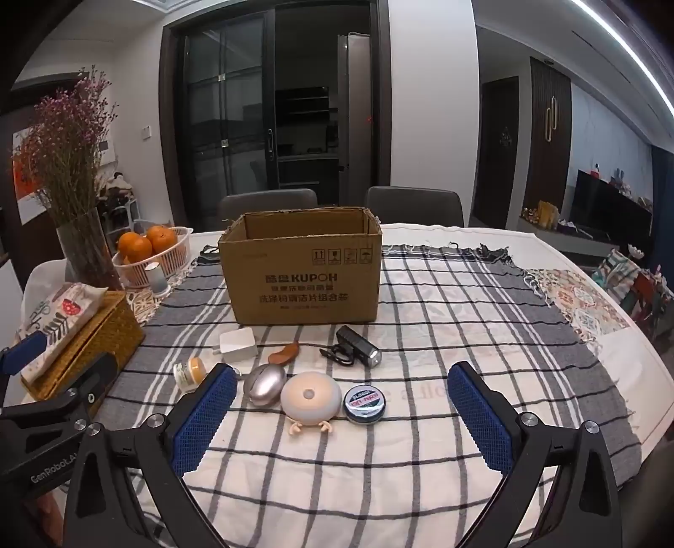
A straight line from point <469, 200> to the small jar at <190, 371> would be 182.5 centimetres long.
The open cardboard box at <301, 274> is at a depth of 36.1 centimetres.
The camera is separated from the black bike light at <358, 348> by 33.9 centimetres.
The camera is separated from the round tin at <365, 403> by 27.4 centimetres.
